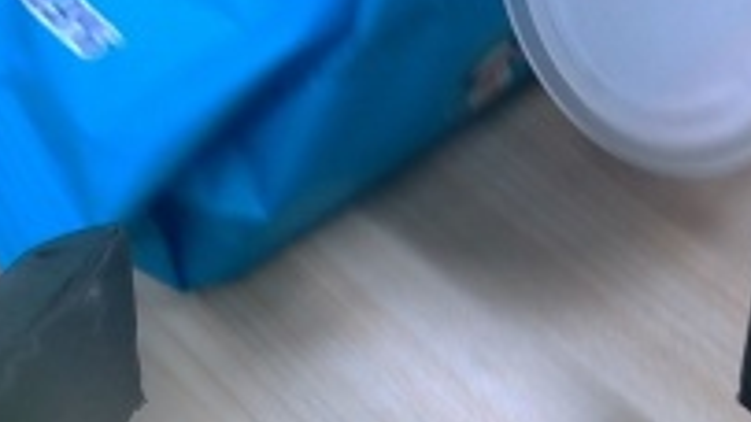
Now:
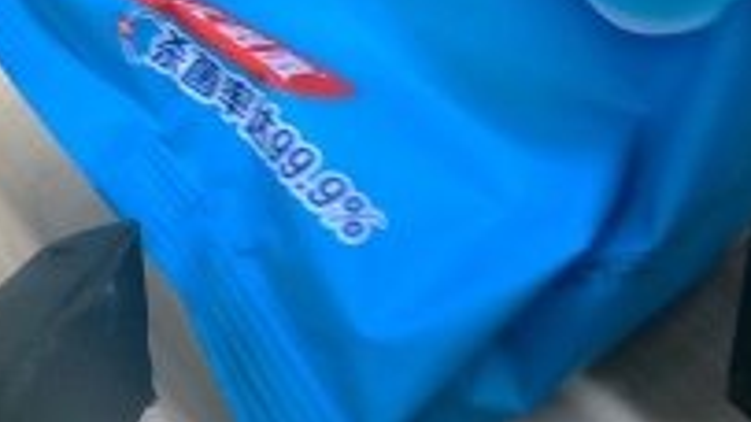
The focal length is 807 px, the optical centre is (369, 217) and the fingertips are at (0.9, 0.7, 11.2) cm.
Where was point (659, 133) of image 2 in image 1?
out of view
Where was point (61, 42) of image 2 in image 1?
out of view
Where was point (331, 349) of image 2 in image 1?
[66, 153]
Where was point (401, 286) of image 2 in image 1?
[127, 92]
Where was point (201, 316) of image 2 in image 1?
out of view
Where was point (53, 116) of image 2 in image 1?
out of view
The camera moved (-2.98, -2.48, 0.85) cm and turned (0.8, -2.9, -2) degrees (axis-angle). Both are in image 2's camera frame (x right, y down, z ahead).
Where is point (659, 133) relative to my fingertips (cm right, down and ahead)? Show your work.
Same point in image 1: out of view, so can't triangulate
Depth by eye ≈ 10.3 cm
Right of the camera = (x − centre x) × depth ÷ focal length = (659 − 369) × 10.3 ÷ 807 = 3.7 cm
Down from the camera = (y − centre y) × depth ÷ focal length = (133 − 217) × 10.3 ÷ 807 = -1.1 cm
From the fingertips = (right, down, depth) − fingertips = (3.7, -1.1, 10.3) − (0.9, 0.7, 11.2) = (2.8, -1.8, -0.9) cm
Between the fingers? no
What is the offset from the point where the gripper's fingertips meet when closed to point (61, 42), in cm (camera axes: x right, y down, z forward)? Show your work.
Same point in image 1: out of view, so can't triangulate
Depth by eye ≈ 13.0 cm
Right of the camera = (x − centre x) × depth ÷ focal length = (61 − 369) × 13.0 ÷ 807 = -5.0 cm
Down from the camera = (y − centre y) × depth ÷ focal length = (42 − 217) × 13.0 ÷ 807 = -2.8 cm
From the fingertips = (right, down, depth) − fingertips = (-5.0, -2.8, 13.0) − (0.9, 0.7, 11.2) = (-5.9, -3.5, 1.8) cm
Between the fingers? no
